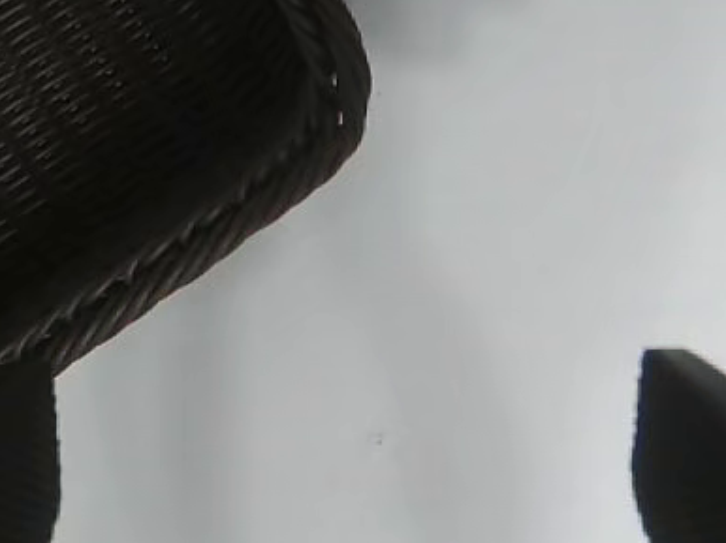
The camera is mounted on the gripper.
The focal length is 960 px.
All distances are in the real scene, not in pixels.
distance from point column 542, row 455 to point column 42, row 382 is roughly 24 cm
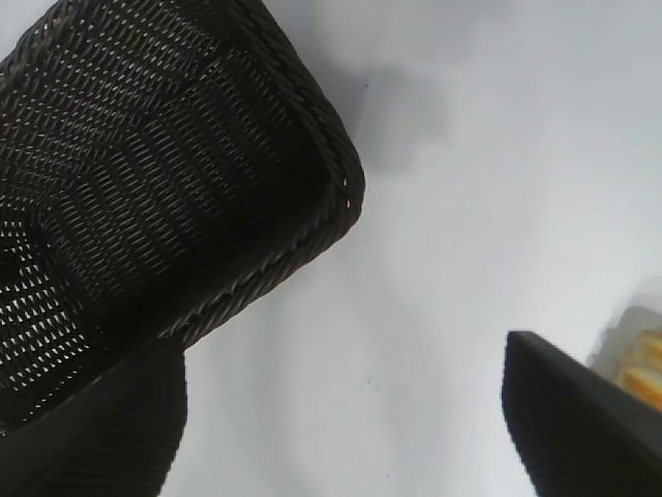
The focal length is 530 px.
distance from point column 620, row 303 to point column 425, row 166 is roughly 13 cm
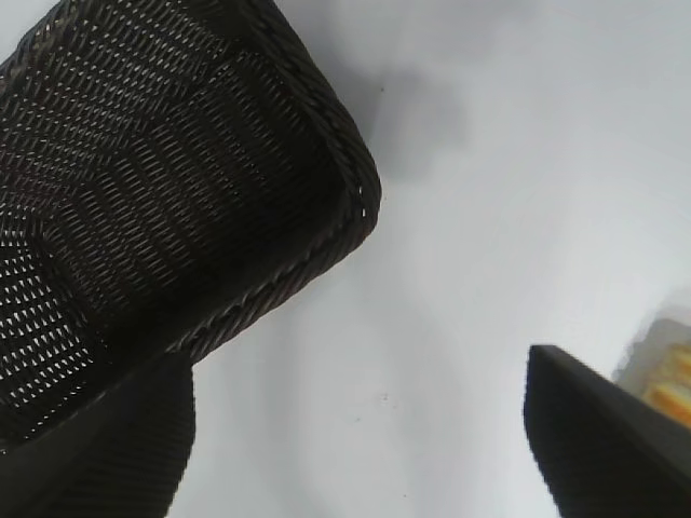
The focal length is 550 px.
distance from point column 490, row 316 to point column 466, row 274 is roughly 3 cm
